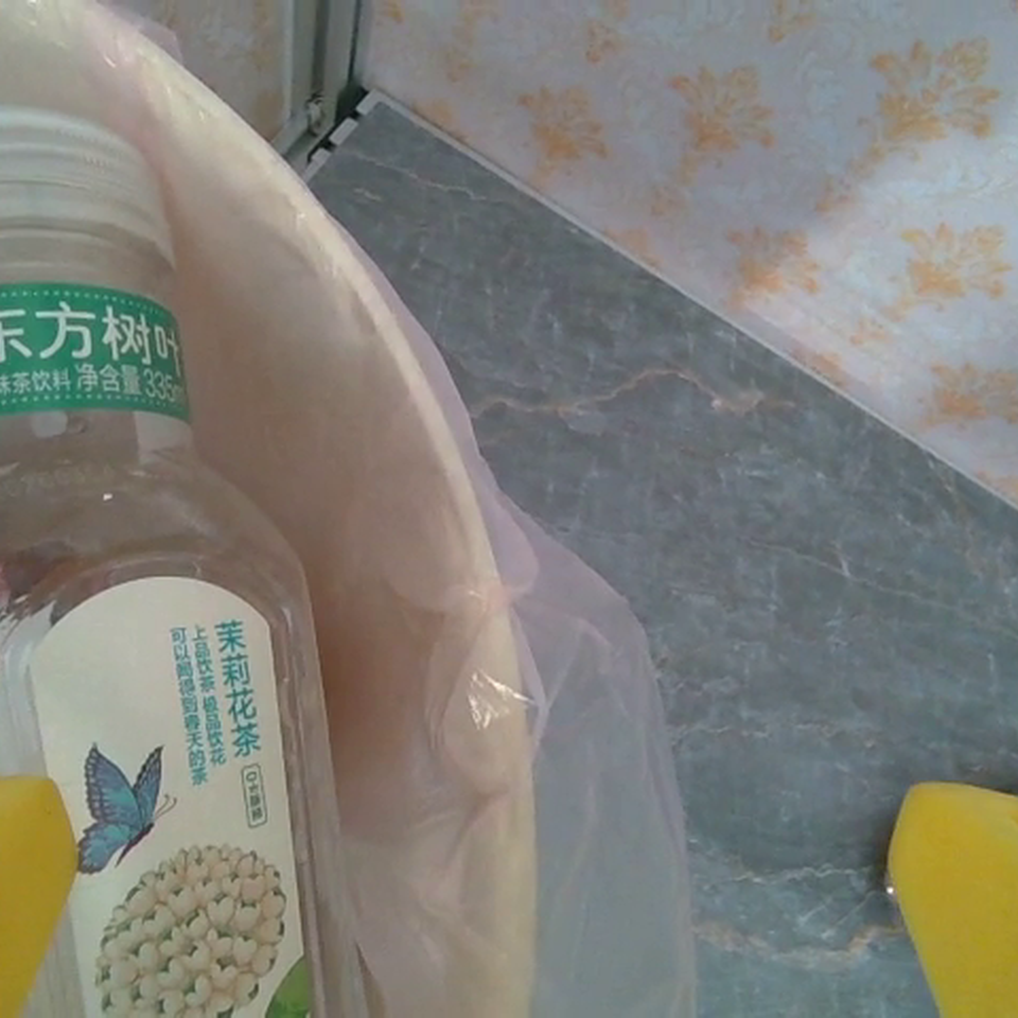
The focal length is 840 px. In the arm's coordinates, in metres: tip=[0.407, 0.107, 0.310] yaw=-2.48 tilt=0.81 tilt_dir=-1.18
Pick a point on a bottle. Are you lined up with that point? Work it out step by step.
Bottle: pixel (141, 669)
Where the gripper would land if lowered straight down: (466, 818)
Gap right in the picture ≈ -0.039 m
Gap up in the picture ≈ 0.017 m
Picture right, in the arm's axes = (cos(yaw), sin(yaw)) = (cos(-2.48), sin(-2.48)) = (-0.789, -0.614)
Picture up, in the arm's axes = (-sin(yaw), cos(yaw)) = (0.614, -0.789)
Move = gap right * picture right + gap up * picture up = -0.039 * (-0.789, -0.614) + 0.017 * (0.614, -0.789) = (0.041, 0.011) m
Goal = tip + move = (0.407, 0.107) + (0.041, 0.011) = (0.448, 0.118) m
Length of the move = sqrt(0.041^2 + 0.011^2) = 0.042 m
Lined up (within 0.02 m)? 0.042 >= 0.02, so no
